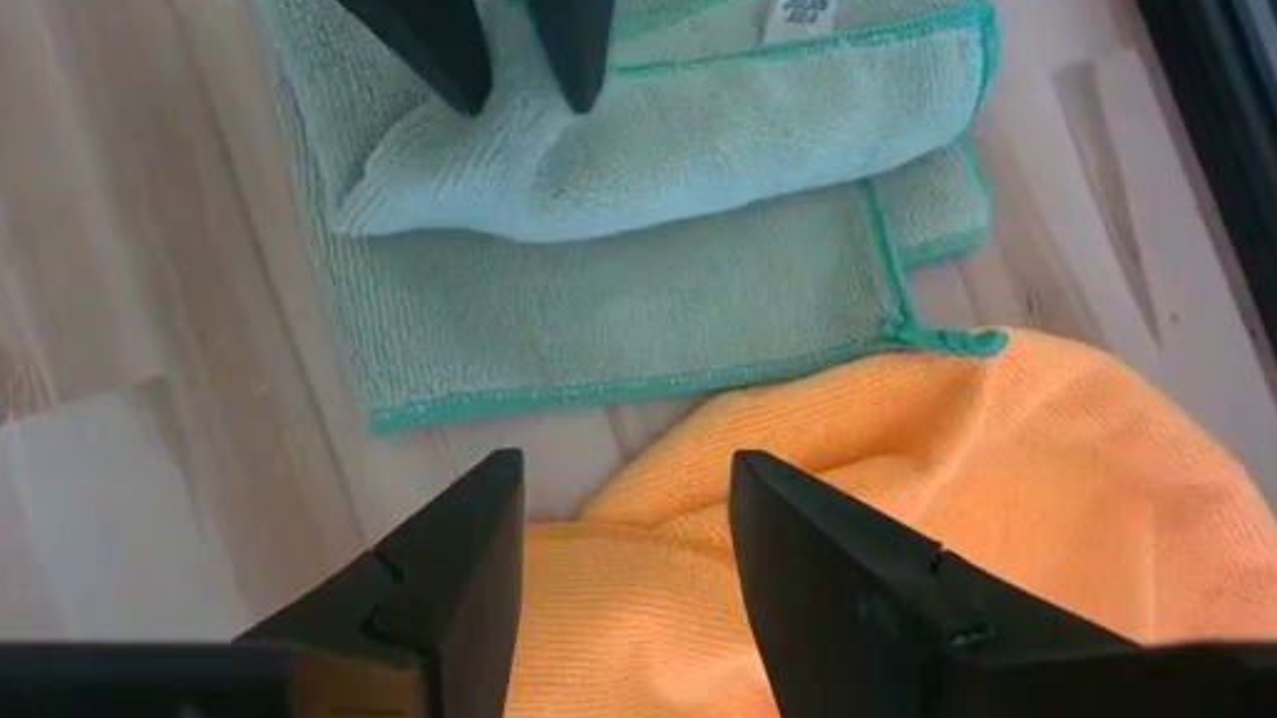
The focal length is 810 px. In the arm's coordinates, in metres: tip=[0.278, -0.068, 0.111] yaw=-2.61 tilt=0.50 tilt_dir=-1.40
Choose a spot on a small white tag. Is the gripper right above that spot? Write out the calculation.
Small white tag: at (801, 21)
Going straight down, the gripper lands at: (507, 448)
Gap right in the picture: about 0.090 m
Gap up in the picture: about 0.134 m
Picture right, in the arm's axes = (cos(yaw), sin(yaw)) = (cos(-2.61), sin(-2.61)) = (-0.862, -0.507)
Picture up, in the arm's axes = (-sin(yaw), cos(yaw)) = (0.507, -0.862)
Move = gap right * picture right + gap up * picture up = 0.090 * (-0.862, -0.507) + 0.134 * (0.507, -0.862) = (-0.010, -0.161) m
Goal = tip + move = (0.278, -0.068) + (-0.010, -0.161) = (0.268, -0.229) m
Length of the move = sqrt((-0.010)^2 + (-0.161)^2) = 0.161 m
Lined up (within 0.02 m)? 0.161 >= 0.02, so no
